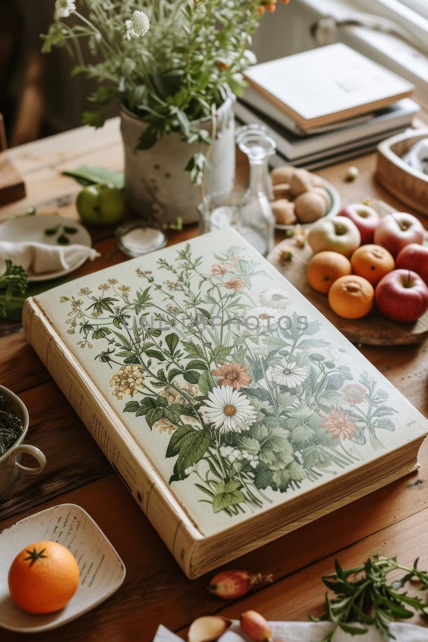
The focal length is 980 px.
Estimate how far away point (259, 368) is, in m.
1.034
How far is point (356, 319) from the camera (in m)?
1.157
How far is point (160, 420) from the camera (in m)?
0.989
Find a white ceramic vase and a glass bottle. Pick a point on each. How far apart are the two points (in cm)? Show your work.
White ceramic vase: at (168, 166), depth ≈ 124.4 cm
Glass bottle: at (256, 194), depth ≈ 126.6 cm
Difference across the image ≈ 11.9 cm
Depth difference = 126.6 - 124.4 = 2.2 cm
Straight-line distance = √(difference across the image² + depth difference²) = √(11.9² + 2.2²) = 12.1 cm
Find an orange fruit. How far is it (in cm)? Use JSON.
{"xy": [43, 577], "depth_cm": 89.8}
